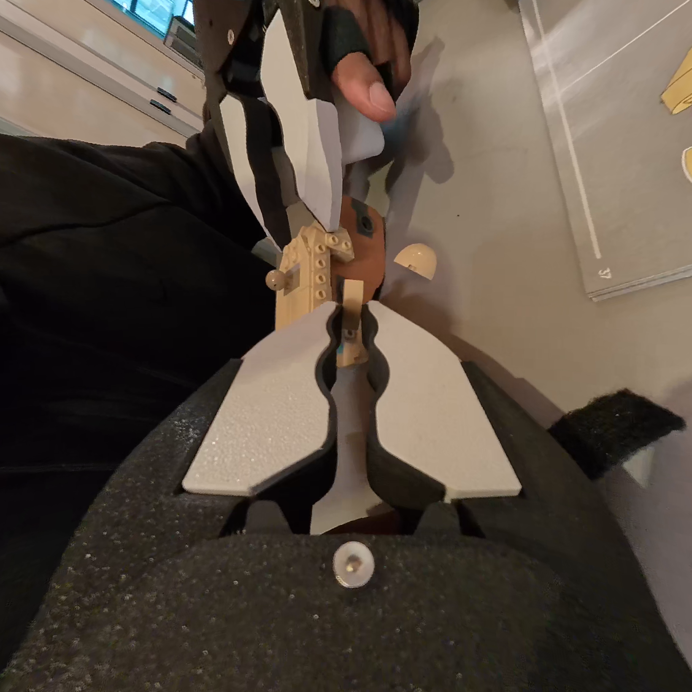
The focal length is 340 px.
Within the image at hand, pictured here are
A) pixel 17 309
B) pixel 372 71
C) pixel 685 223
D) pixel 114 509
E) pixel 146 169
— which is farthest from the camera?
pixel 146 169

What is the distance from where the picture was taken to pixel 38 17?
7.996ft

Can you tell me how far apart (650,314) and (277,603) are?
119 mm

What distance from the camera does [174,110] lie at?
109.35 inches

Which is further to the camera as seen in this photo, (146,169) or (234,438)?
(146,169)

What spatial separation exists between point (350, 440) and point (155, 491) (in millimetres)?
136

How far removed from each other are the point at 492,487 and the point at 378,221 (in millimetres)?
174

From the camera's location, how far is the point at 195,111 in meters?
2.996

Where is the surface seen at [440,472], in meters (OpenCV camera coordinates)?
(0.019, 0.025, 0.068)

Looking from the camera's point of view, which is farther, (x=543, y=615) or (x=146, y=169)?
(x=146, y=169)

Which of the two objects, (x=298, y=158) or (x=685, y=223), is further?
(x=298, y=158)

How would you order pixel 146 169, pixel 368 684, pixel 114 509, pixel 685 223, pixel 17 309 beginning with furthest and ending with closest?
1. pixel 146 169
2. pixel 17 309
3. pixel 685 223
4. pixel 114 509
5. pixel 368 684

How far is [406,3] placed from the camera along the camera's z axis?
7.13 inches

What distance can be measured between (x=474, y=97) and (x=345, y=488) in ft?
0.746

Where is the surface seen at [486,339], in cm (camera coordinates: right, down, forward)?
(5.8, -0.4, 13.9)

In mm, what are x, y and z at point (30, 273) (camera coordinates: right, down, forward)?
(-204, -48, 222)

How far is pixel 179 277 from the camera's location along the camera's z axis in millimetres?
281

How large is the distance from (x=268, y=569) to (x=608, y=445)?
0.082 metres

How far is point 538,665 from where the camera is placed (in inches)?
1.68

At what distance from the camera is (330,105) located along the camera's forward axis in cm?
14.6

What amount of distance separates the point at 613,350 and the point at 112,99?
11.782 feet

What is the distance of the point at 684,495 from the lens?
3.31 inches

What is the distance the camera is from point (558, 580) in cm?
5.0
